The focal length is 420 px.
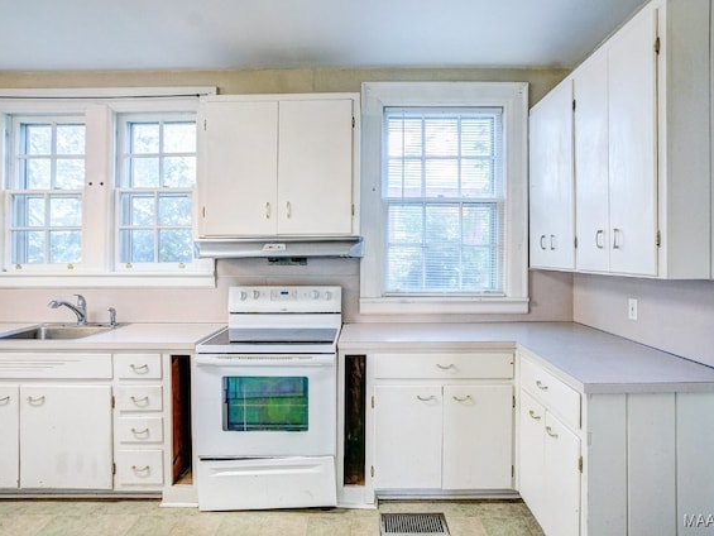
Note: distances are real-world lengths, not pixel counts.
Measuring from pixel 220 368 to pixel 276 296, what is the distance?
61 centimetres

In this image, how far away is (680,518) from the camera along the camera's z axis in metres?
1.49

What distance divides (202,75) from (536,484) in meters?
3.05

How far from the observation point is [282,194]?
8.03 feet

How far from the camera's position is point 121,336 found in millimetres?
2290

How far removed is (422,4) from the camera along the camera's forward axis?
6.67 feet

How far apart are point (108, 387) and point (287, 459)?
100 centimetres

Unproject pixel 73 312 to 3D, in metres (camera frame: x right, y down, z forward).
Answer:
(-1.88, 0.30, 2.78)

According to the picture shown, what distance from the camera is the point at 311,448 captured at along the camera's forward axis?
2.09 metres

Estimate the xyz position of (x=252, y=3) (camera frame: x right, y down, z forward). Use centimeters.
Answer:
(-51, -129, 203)

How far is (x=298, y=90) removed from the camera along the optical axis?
274 centimetres

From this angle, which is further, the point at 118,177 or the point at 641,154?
the point at 118,177

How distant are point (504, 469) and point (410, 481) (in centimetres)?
49

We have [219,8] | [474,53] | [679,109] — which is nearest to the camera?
[679,109]

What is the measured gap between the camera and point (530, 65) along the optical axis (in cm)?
267

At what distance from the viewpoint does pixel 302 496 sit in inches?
82.4

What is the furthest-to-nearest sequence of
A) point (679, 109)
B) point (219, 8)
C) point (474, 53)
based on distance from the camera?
point (474, 53) → point (219, 8) → point (679, 109)

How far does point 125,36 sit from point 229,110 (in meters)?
0.67

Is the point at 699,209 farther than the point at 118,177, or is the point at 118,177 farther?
the point at 118,177

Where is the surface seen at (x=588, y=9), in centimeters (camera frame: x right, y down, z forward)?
(116, -129, 208)

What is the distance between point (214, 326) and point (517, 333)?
1.83m

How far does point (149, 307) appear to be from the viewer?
9.11ft
